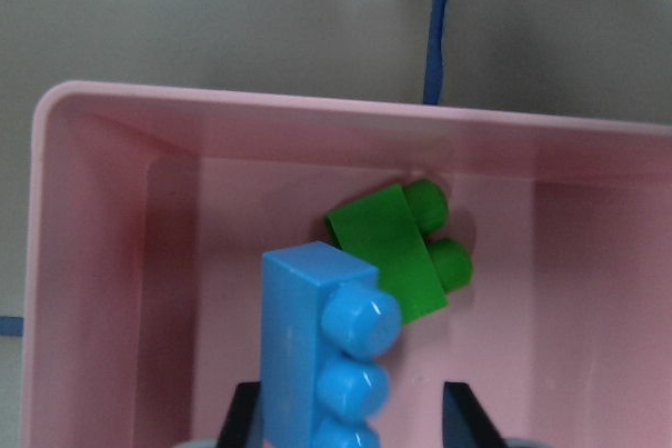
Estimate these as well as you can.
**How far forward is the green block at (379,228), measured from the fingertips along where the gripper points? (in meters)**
Still 0.109 m.

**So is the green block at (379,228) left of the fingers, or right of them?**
Right!

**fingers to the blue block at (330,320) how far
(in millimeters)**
The blue block at (330,320) is 35 mm away.

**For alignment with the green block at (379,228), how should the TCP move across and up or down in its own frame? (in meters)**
Move 0.018 m right and 0.042 m up.

